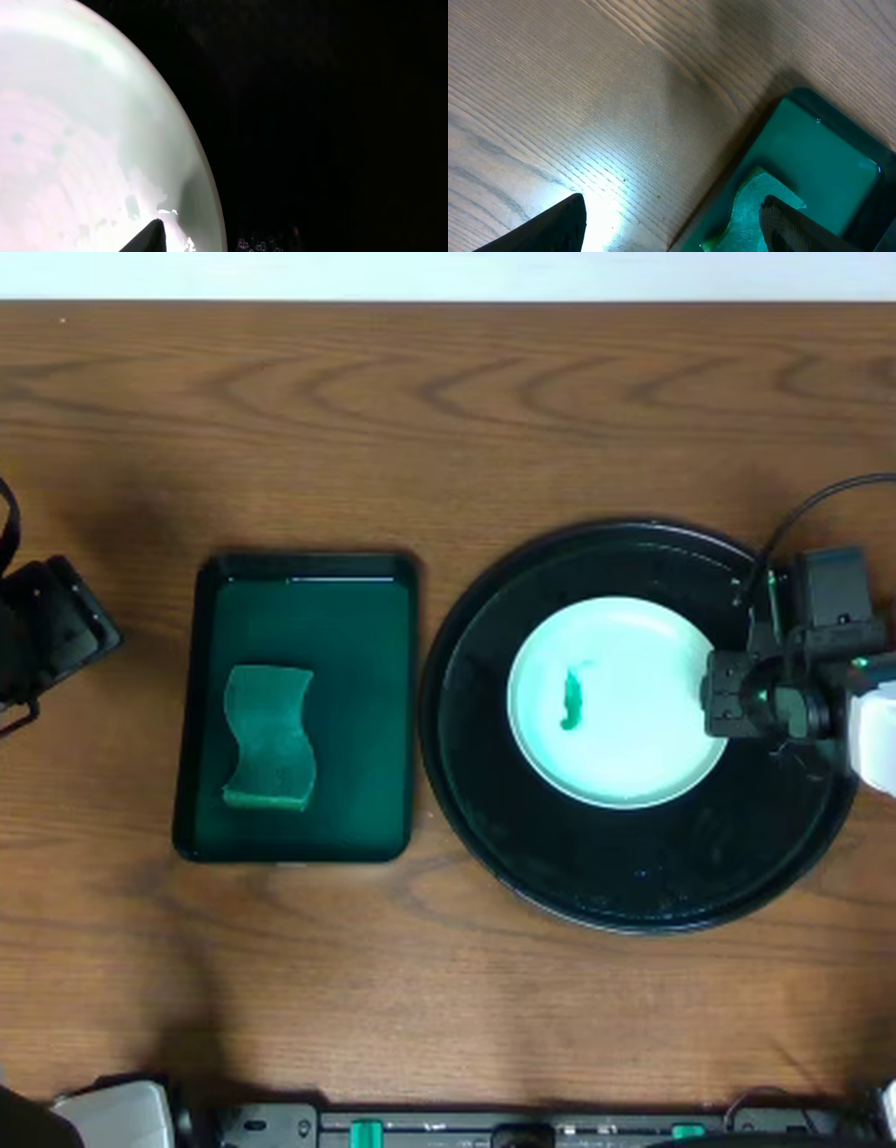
depth from camera for the tray at (68, 155)
I need it in inches. Use a full sentence. -> From the viewpoint of this photo, the tray at (68, 155) is 4.6 inches away.
What's the depth of the plate at (40, 155) in this frame? I need it in inches. Use a full sentence. -> The plate at (40, 155) appears at a camera distance of 4.7 inches.
Looking at this photo, what's the depth of point (46, 116)? I need it in inches. Use a full sentence. -> Relative to the camera, point (46, 116) sits at a depth of 4.6 inches.
Determine the distance from the plate at (40, 155) to point (227, 79). I need it in inches. Use a full sentence. -> The real-world distance between the plate at (40, 155) and point (227, 79) is approximately 3.3 inches.
How much distance separates the camera from point (195, 20)? I need it in inches. Use a full sentence. -> From the lens, point (195, 20) is about 4.2 inches away.
the camera and point (408, 192) less than 6 inches apart? Answer yes or no. -> yes
Work out how far point (57, 162) is from the camera's viewpoint. I need it in inches. Use a full sentence. -> Seen from the camera, point (57, 162) lies at a depth of 4.7 inches.
